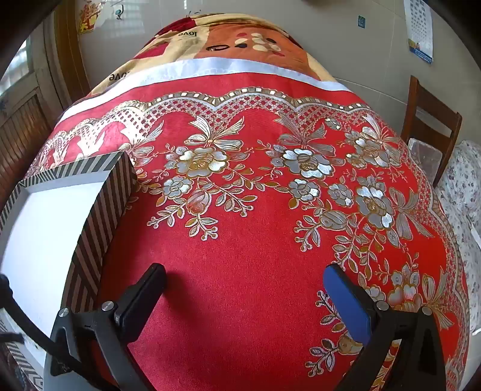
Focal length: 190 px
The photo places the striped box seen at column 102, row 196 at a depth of 0.11 metres.
